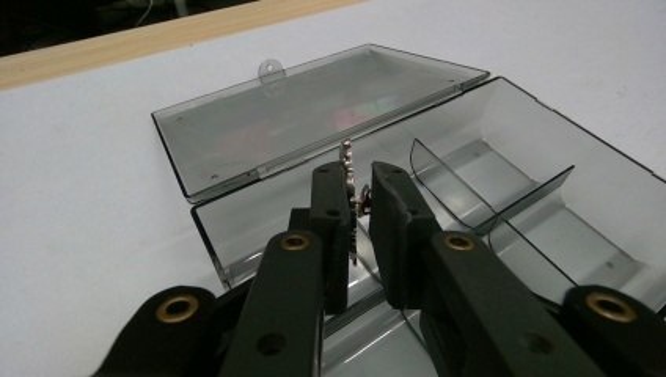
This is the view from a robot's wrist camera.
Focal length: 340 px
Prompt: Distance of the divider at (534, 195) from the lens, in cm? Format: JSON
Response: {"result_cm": 17.1}

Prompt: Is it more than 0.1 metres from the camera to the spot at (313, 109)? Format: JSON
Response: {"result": true}

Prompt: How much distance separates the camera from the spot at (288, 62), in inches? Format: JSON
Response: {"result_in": 11.1}

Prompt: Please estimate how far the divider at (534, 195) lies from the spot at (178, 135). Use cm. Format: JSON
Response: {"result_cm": 21.0}

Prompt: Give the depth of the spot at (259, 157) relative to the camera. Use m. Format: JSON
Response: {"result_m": 0.210}

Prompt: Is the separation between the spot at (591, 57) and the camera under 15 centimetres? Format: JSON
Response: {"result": false}

